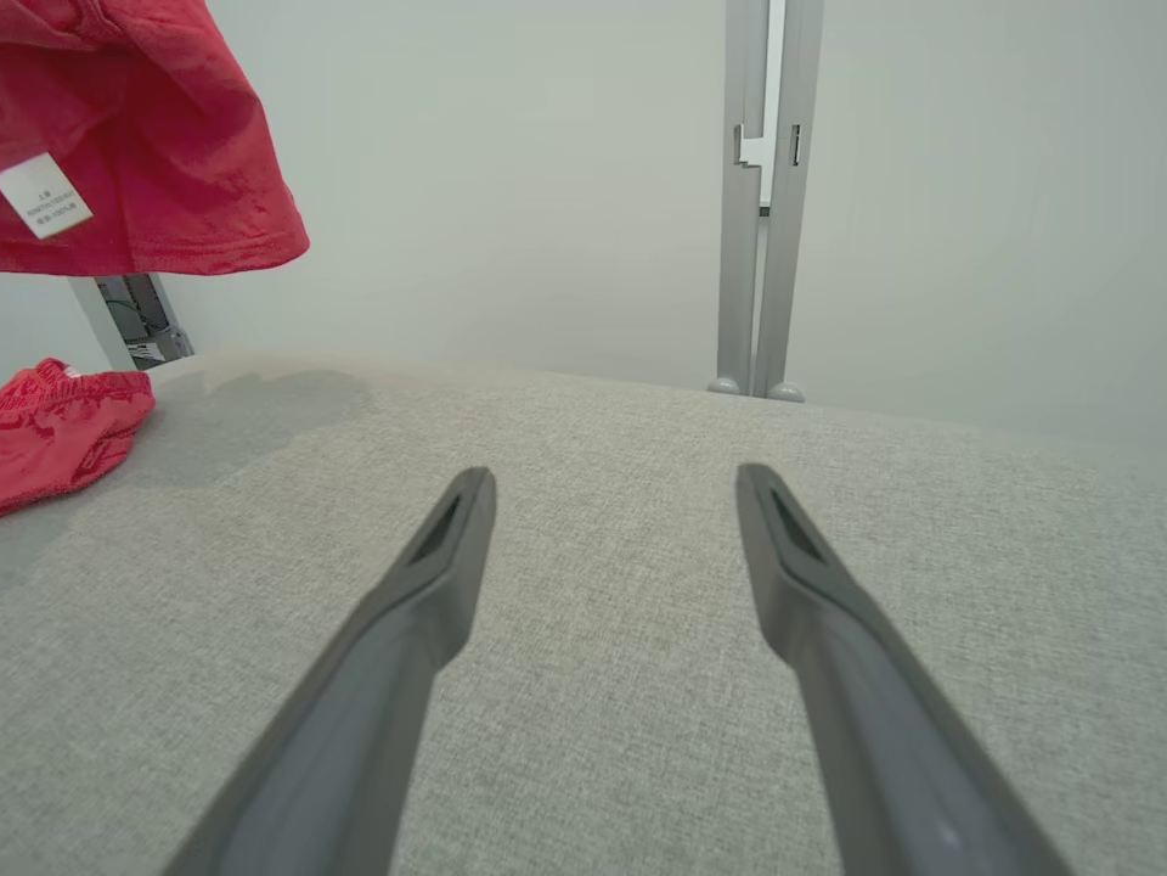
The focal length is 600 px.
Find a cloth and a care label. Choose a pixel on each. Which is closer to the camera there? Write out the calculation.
Cloth: pixel (12, 445), depth: about 35.0 cm
Care label: pixel (39, 192), depth: about 27.3 cm
Comparison: 27.3 < 35.0
Closer to the camera: care label
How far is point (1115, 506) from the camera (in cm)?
25.7
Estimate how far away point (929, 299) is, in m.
0.58
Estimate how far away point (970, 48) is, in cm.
47.2
